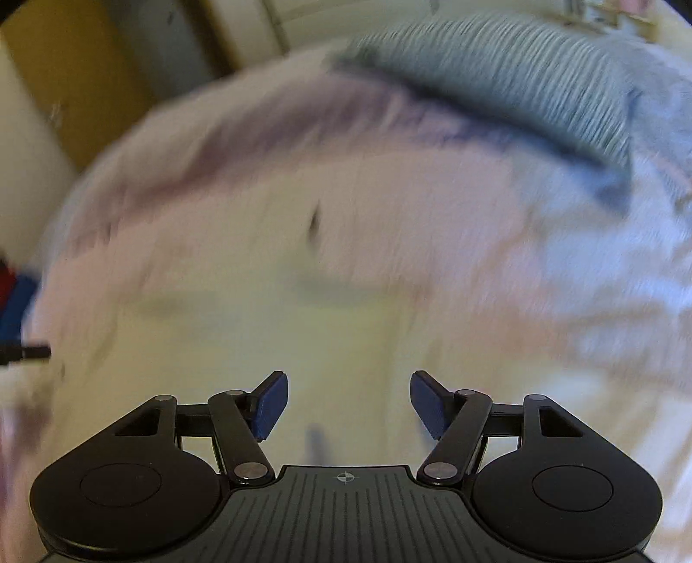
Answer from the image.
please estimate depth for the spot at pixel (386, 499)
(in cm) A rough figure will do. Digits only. 5
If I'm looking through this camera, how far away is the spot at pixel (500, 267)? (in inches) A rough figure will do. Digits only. 9
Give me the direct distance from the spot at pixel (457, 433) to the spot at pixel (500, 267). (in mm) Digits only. 198
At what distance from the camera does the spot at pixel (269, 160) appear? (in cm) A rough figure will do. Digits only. 40
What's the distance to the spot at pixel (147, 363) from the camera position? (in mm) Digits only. 243
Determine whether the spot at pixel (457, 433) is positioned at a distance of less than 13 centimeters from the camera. Yes.
